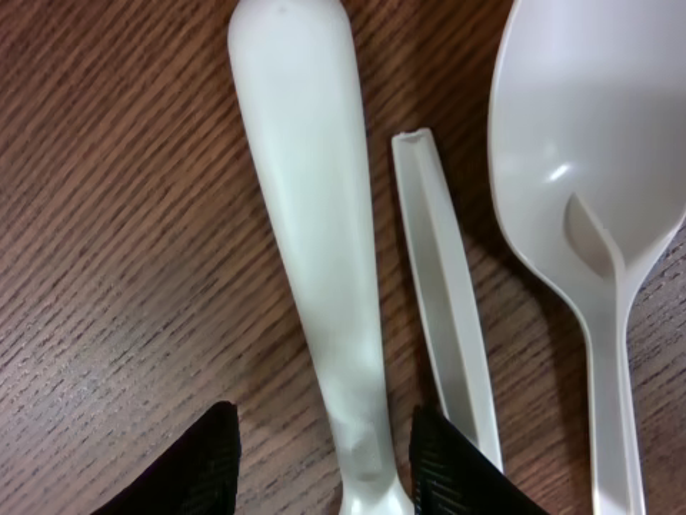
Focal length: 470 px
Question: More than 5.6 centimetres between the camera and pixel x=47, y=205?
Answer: yep

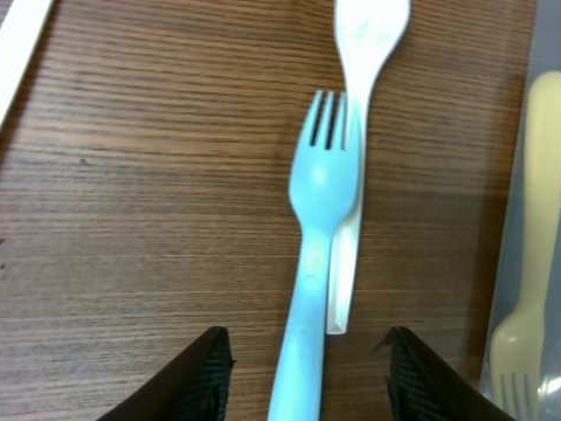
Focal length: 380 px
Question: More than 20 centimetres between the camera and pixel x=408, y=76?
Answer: nope

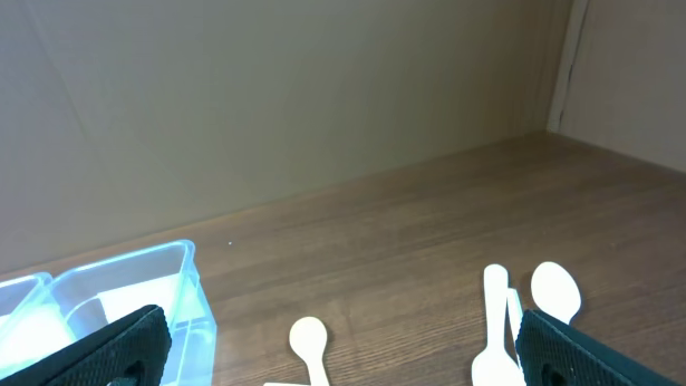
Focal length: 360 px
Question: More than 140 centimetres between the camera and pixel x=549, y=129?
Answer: nope

